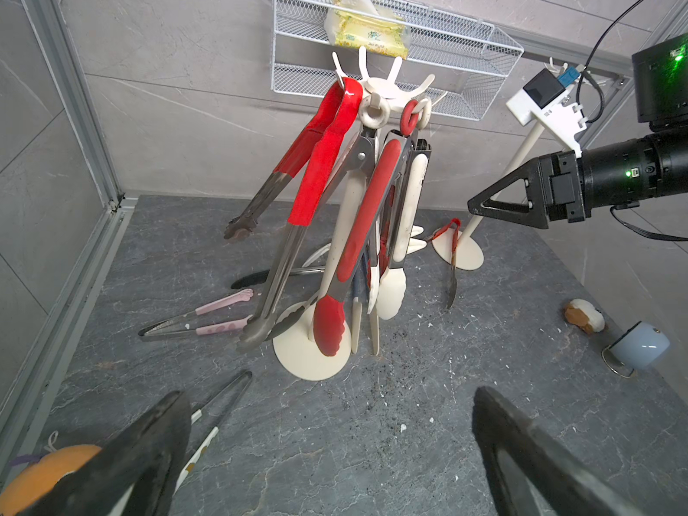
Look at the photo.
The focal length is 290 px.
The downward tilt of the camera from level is 46 deg.
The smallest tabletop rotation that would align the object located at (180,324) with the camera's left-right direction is 33 deg.
